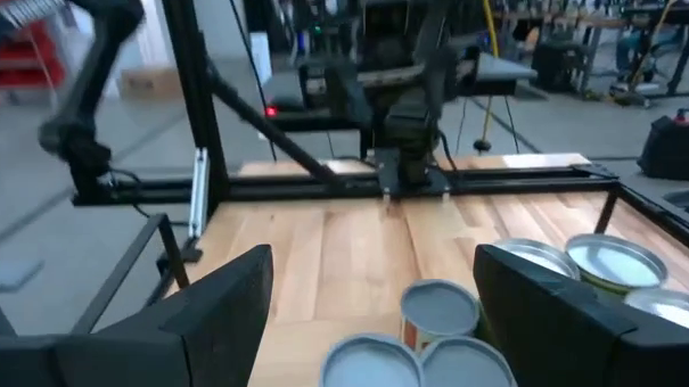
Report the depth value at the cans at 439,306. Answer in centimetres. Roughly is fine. 31
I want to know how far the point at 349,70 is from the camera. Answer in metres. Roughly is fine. 0.36
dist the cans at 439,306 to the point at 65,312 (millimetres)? 1828
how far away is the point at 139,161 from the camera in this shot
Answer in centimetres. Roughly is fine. 302
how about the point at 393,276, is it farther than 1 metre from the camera No.
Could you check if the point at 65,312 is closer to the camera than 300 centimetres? Yes.
